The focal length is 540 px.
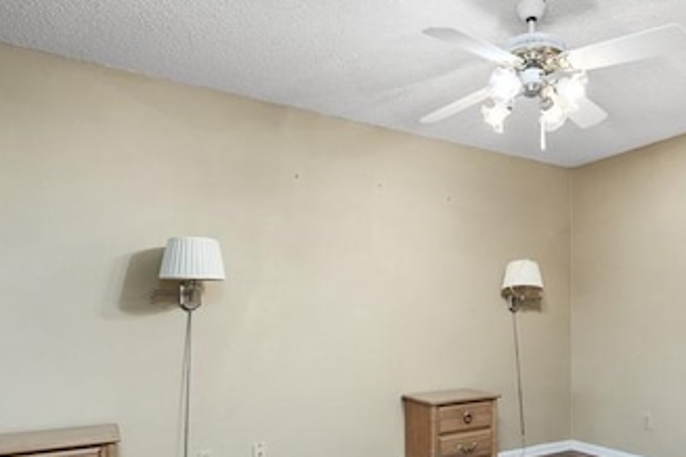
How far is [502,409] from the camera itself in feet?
13.1

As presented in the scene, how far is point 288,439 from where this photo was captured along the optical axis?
10.9ft

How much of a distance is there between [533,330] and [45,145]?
3.48 metres

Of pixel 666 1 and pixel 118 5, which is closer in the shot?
pixel 666 1

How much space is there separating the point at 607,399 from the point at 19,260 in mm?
4040

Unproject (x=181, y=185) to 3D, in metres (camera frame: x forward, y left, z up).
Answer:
(3.37, 0.87, 0.21)

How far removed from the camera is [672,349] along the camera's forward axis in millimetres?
3536

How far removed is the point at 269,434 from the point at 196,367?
60 centimetres

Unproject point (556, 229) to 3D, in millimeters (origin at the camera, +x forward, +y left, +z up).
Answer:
(4514, -1889, -10)

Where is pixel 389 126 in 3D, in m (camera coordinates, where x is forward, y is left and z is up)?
(3.92, -0.36, 0.68)

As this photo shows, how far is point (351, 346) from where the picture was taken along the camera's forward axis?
142 inches

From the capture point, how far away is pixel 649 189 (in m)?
3.88

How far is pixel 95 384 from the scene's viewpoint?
3015mm

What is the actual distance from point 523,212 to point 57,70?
3199 mm

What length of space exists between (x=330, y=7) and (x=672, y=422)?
349cm

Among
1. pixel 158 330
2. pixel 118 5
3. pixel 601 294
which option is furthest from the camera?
pixel 601 294

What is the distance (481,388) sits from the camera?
3.96m

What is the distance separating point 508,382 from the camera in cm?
406

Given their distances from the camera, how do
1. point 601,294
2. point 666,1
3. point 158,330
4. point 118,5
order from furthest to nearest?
point 601,294
point 158,330
point 118,5
point 666,1

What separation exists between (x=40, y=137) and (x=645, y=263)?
3.93 m

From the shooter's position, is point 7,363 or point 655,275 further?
point 655,275

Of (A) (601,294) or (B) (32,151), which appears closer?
(B) (32,151)

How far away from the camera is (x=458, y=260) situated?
4063 mm
